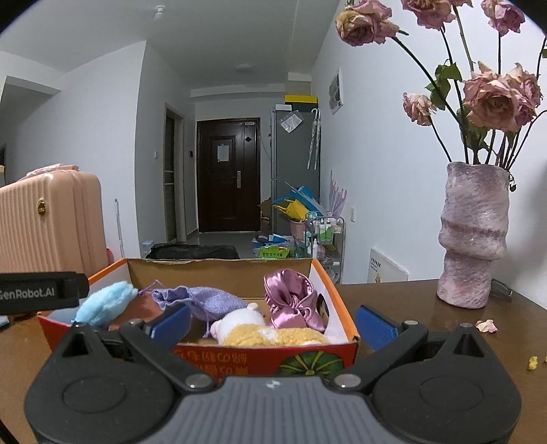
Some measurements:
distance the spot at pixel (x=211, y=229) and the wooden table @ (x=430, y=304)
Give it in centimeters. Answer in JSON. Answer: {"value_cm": 471.5}
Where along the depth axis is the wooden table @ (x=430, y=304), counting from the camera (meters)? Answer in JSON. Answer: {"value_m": 0.375}
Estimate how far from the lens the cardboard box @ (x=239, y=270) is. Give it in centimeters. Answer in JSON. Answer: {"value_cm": 40.7}
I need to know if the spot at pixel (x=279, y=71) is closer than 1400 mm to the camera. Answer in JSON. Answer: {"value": false}
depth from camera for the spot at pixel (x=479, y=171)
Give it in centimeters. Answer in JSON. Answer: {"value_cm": 28.5}
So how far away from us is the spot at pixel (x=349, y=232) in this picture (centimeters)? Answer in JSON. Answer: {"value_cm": 181.3}
